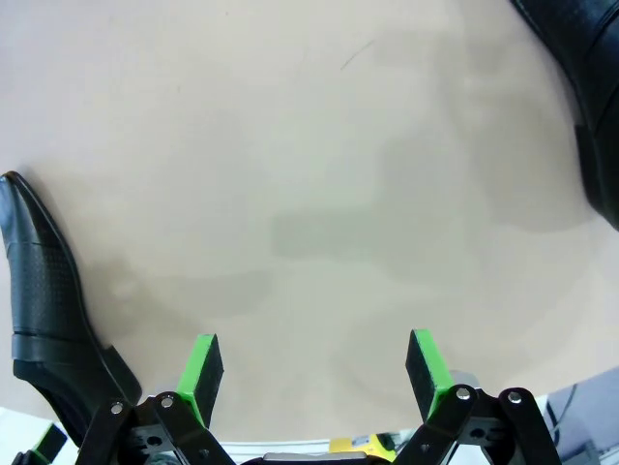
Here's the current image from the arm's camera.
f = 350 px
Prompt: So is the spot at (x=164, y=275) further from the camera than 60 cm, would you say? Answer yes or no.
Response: no

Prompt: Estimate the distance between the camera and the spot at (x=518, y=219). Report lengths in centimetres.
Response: 21.0

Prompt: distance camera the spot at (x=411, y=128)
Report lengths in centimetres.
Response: 20.0

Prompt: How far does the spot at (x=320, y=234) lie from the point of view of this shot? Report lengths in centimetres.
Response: 23.4

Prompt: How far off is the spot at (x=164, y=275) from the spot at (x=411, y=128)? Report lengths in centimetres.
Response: 21.1

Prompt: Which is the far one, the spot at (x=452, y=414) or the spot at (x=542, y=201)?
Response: spot at (x=542, y=201)

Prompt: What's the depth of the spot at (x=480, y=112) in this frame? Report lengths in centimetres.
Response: 18.9

